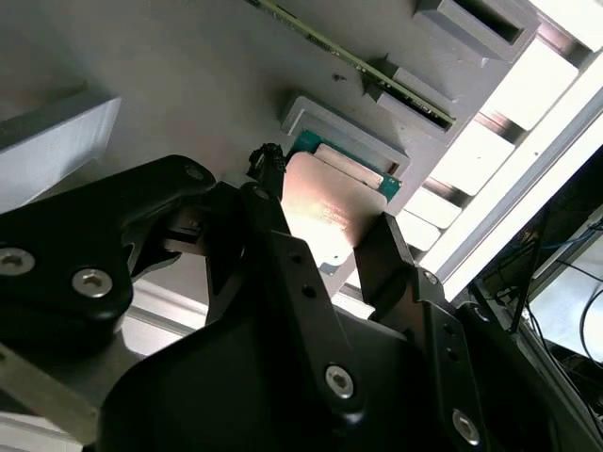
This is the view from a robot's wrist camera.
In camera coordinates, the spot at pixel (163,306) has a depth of 23 cm.
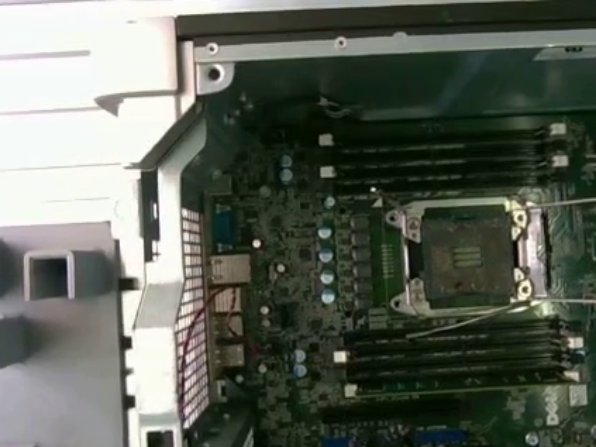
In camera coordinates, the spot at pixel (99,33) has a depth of 23 cm.
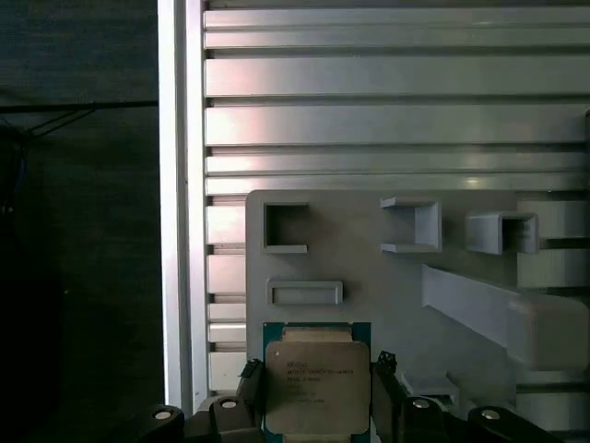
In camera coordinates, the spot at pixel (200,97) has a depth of 29 cm.
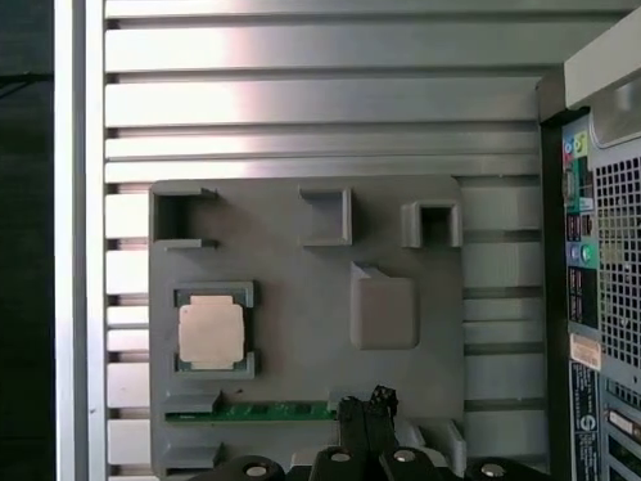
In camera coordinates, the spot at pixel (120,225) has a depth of 36 cm.
